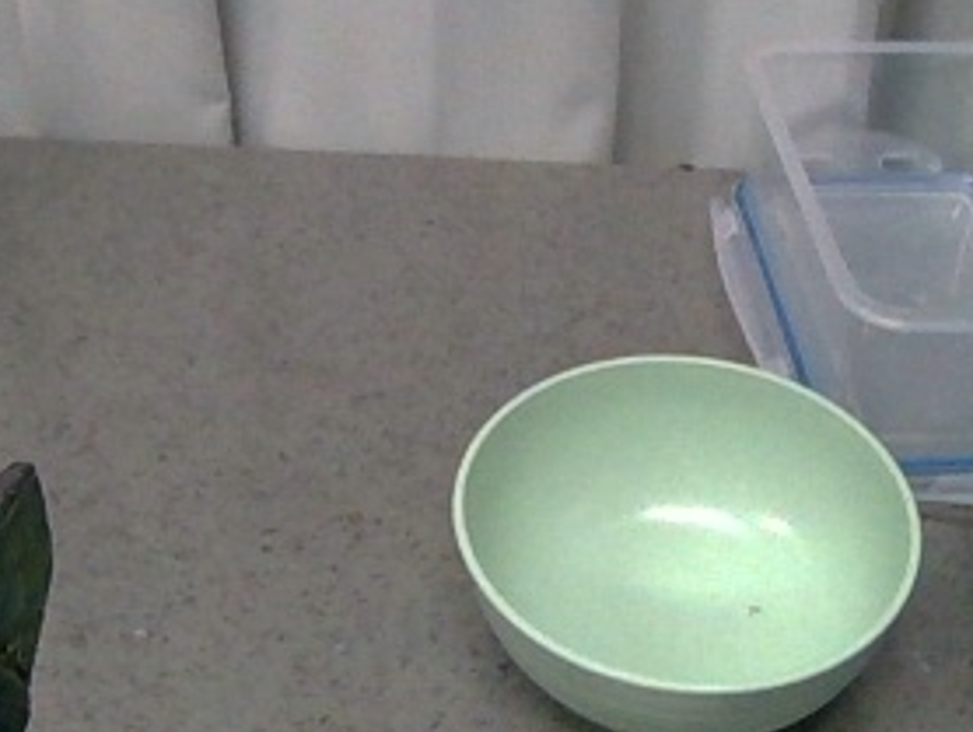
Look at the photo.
The z-distance from the camera to the green bowl is 17.8 inches.
The green bowl measures 5.1 inches across.
